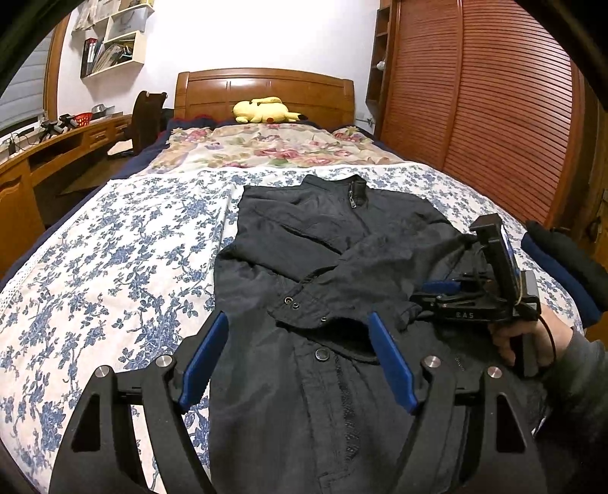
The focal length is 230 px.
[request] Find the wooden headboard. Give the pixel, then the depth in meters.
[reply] (266, 86), 1.393 m
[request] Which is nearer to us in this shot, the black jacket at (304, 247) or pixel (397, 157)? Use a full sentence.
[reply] Between the black jacket at (304, 247) and pixel (397, 157), the one closer to the camera is the black jacket at (304, 247).
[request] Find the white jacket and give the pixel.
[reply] I'd need a view that shows the white jacket, and this one doesn't.
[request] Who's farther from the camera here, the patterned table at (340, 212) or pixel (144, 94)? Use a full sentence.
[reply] No patterned table in view, so I can't say.
